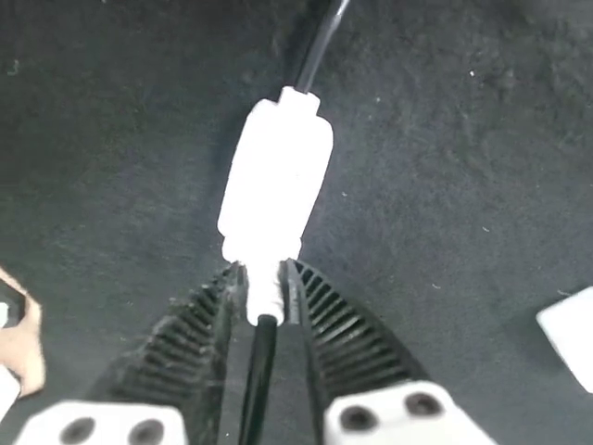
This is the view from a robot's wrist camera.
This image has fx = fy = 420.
Q: Which object has the greater depth, the spot at pixel (228, 413) or the spot at pixel (272, 30)?
A: spot at pixel (228, 413)
Q: Which of the spot at pixel (346, 216) and the white connector located at (276, 181) is at the front, depth-wise?
A: white connector located at (276, 181)
Q: How far from the camera would you say the spot at pixel (316, 212) is in metres? A rough figure will do. Digits only.
A: 0.17
Q: Pick the nearer of the spot at pixel (214, 127) and the spot at pixel (426, 314).
A: spot at pixel (214, 127)
Q: How far does the spot at pixel (214, 127) sit from the white connector located at (276, 181) in metres? A rough figure will do. Digits only.
A: 0.03
